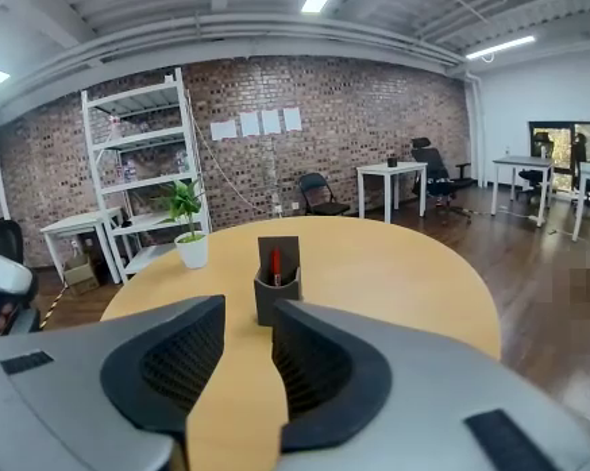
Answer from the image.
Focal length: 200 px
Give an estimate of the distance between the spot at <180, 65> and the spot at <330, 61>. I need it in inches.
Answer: The distance of the spot at <180, 65> from the spot at <330, 61> is about 72.7 in.
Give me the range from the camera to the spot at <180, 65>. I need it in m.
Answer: The camera sees the spot at <180, 65> at a depth of 1.492 m.
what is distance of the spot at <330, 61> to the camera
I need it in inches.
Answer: The spot at <330, 61> lies at roughly 80.2 in from the camera.
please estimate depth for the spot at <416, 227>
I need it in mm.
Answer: Seen from the camera, the spot at <416, 227> lies at a depth of 2334 mm.
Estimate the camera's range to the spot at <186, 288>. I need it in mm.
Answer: Measured from the camera, the spot at <186, 288> is 480 mm away.
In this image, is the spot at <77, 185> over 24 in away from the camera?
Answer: yes
